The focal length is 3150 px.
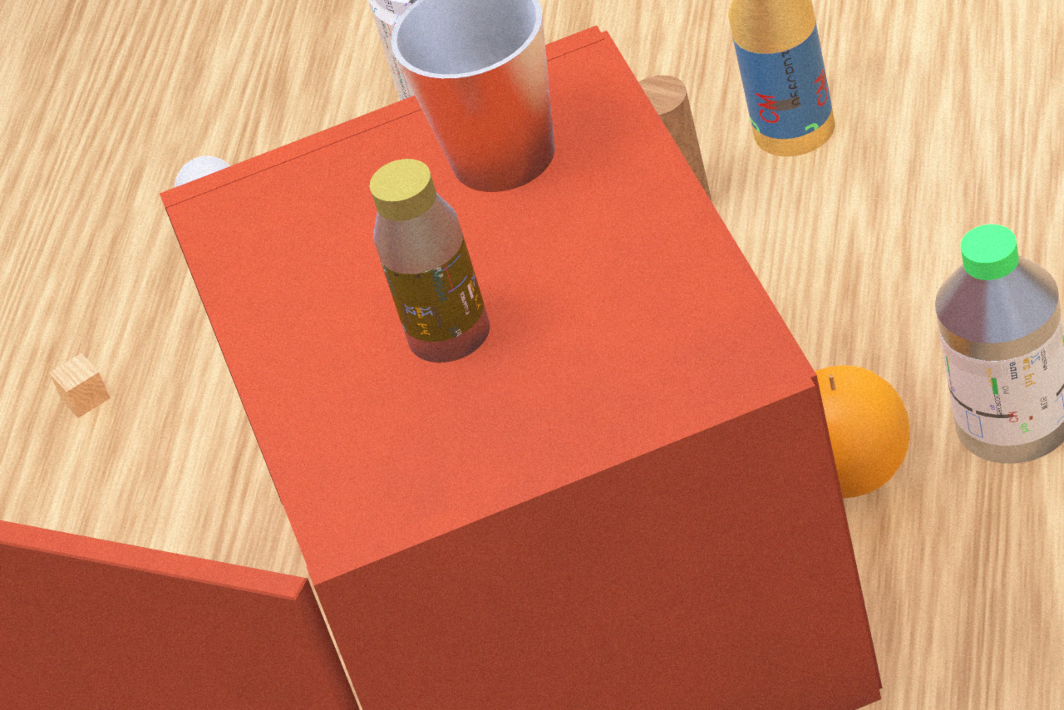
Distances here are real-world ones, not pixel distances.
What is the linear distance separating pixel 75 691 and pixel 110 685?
0.029 metres

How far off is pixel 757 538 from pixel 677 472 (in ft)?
0.236

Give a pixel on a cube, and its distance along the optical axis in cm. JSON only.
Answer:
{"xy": [80, 385], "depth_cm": 194.2}

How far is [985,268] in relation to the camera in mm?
1688

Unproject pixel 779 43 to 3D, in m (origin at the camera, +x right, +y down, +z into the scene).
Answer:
(0.151, -0.190, 1.923)

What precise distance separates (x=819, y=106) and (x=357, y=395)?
514 millimetres

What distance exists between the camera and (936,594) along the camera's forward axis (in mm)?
1712

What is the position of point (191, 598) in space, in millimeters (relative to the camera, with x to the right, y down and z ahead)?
(-164, 117, 1513)

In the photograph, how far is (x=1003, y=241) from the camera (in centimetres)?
169.3

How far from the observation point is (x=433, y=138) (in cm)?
169.4

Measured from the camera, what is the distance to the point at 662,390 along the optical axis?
152.4 cm

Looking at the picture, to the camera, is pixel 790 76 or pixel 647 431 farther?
pixel 790 76

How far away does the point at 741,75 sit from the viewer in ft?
6.453

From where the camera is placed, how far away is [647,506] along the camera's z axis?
1.519 meters

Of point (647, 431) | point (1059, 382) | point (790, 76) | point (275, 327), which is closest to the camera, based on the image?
point (647, 431)

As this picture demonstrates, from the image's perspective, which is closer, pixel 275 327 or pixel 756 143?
pixel 275 327

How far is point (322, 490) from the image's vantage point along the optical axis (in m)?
1.524

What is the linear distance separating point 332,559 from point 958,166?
2.034ft
